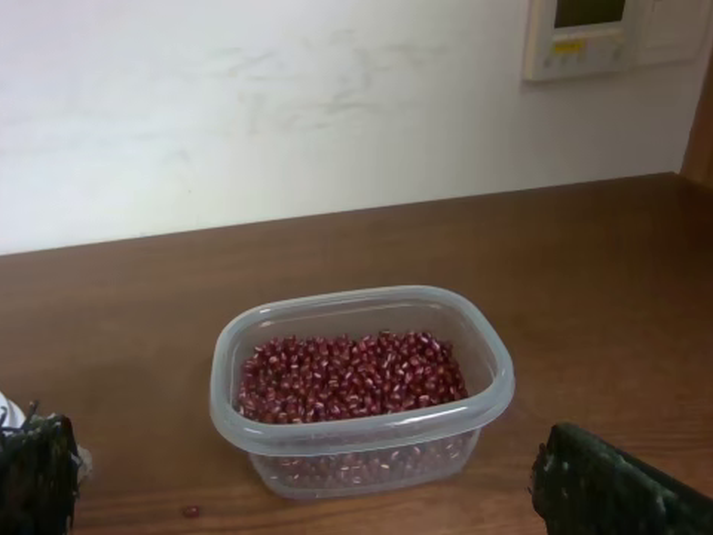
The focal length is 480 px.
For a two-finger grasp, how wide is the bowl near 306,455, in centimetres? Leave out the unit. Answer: 15.5
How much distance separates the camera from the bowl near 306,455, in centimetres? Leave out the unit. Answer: 22.3
